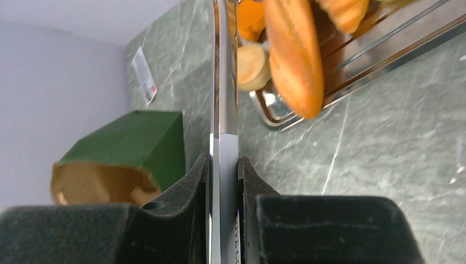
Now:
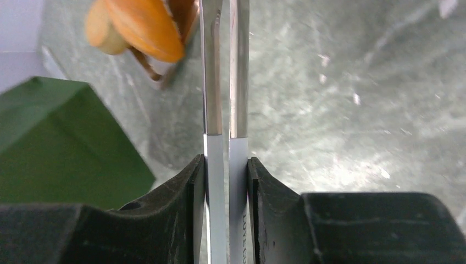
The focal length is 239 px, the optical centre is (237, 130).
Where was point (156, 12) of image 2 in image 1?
[319, 84]
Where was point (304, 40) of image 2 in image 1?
[445, 149]
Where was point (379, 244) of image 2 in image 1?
on the gripper
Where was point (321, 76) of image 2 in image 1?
[451, 179]
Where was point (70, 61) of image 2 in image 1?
[165, 68]
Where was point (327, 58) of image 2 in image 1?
[462, 168]
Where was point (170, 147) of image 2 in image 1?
hidden
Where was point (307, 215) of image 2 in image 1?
on the gripper
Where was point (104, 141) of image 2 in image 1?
hidden
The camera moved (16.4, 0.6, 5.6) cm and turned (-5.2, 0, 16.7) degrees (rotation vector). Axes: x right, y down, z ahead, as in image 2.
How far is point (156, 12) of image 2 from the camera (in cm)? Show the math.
Same point in image 1: (319, 84)
Lens distortion: small
With the camera's turn undone = (319, 84) rotated by (5.2, 0, -16.7) degrees = (301, 39)
Parallax in x = 301 - 156 = 145 px
Pixels from centre = 301 - 237 = 64 px
Depth = (focal length × move right - pixels from centre × move ahead) / parallax = (239 × 16.4 - 64 × 5.6) / 145 = (3919.6 - 358.4) / 145 = 3561.2 / 145 = 24.6 cm
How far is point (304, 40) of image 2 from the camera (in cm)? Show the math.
Same point in image 1: (445, 149)
Lens distortion: small
With the camera's turn undone = (445, 149) rotated by (5.2, 0, -16.7) degrees = (440, 67)
Parallax in x = 440 - 304 = 136 px
Pixels from centre = 440 - 237 = 203 px
Depth = (focal length × move right - pixels from centre × move ahead) / parallax = (239 × 16.4 - 203 × 5.6) / 136 = (3919.6 - 1136.8) / 136 = 2782.8 / 136 = 20.5 cm
